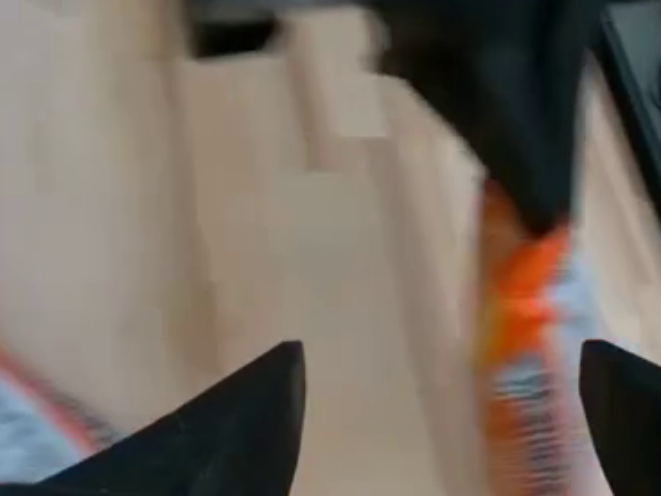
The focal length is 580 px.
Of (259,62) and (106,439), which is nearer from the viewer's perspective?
(106,439)

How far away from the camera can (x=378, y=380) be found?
0.326 m

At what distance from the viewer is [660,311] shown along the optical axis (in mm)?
438

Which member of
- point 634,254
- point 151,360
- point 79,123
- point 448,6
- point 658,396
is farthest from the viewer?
point 634,254

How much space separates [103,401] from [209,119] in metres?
0.166

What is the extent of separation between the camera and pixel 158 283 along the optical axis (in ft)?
0.992

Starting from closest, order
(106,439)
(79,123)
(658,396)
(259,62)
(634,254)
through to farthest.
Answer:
1. (658,396)
2. (106,439)
3. (79,123)
4. (259,62)
5. (634,254)

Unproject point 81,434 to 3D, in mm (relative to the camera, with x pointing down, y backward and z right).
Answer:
(76, -247, -100)

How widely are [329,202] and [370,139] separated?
60mm

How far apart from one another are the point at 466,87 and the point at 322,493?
0.214 meters

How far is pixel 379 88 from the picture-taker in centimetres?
41.1

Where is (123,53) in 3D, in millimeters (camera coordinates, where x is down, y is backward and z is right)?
(-110, -344, -115)

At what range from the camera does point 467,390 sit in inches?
13.57

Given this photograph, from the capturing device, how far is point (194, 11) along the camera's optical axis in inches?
5.75

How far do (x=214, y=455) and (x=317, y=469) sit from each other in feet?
0.807

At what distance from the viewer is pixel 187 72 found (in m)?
0.356

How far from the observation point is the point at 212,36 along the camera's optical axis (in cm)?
16.2

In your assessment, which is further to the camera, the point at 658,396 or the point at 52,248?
the point at 52,248

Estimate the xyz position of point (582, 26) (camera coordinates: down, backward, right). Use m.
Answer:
(-0.063, -0.159, 0.072)

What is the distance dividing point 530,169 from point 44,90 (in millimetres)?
263

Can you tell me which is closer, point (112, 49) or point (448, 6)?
point (448, 6)

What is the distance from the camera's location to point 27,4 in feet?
1.095

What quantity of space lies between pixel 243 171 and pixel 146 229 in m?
0.065
